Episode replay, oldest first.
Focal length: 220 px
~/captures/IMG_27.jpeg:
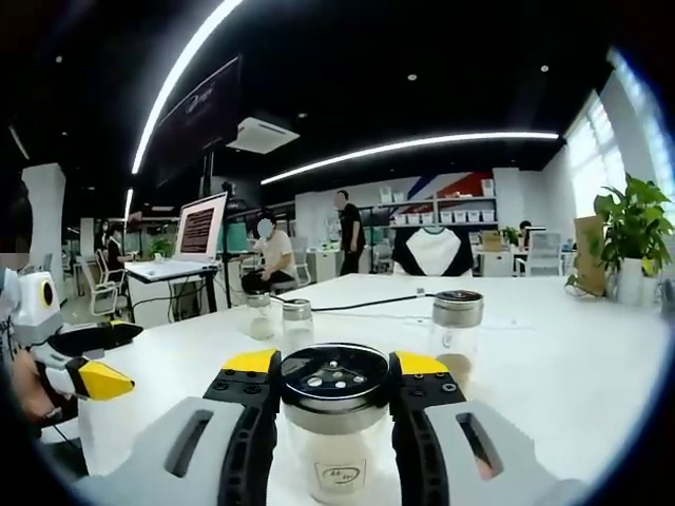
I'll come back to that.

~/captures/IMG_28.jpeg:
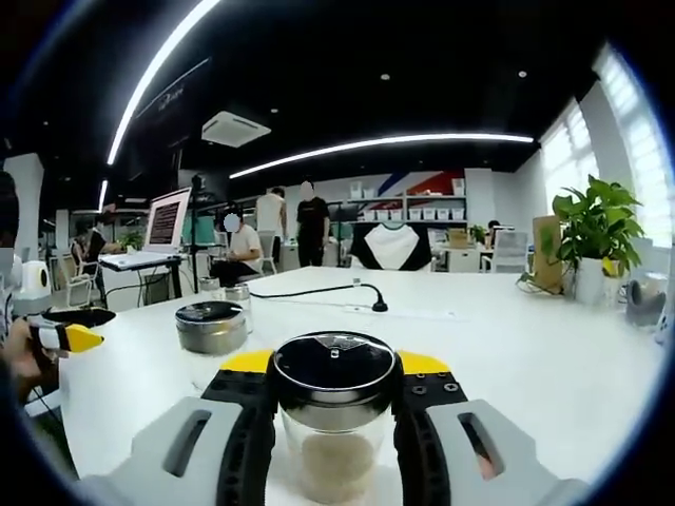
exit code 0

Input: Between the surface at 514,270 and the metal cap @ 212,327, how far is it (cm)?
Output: 252.5
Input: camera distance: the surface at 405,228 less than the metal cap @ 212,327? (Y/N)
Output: N
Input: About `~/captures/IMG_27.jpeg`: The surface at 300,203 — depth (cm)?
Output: 603.9
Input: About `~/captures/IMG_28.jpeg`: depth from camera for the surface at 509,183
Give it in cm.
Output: 351.4
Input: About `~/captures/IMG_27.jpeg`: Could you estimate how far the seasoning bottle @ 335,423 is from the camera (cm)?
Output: 6.9
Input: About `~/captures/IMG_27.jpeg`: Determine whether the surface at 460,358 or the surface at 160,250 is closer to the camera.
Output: surface at 460,358
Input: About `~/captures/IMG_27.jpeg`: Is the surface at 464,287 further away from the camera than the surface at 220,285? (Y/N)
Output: N
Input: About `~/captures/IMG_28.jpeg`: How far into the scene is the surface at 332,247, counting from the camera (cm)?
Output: 412.7
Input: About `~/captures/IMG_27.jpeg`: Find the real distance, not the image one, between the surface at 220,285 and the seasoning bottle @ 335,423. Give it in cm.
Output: 201.6
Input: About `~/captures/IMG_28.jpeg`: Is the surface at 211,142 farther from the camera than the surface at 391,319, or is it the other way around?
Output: surface at 211,142
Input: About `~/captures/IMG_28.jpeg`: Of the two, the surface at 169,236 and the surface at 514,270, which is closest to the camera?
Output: surface at 169,236
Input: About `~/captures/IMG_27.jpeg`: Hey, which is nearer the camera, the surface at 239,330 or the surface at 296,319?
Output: surface at 296,319
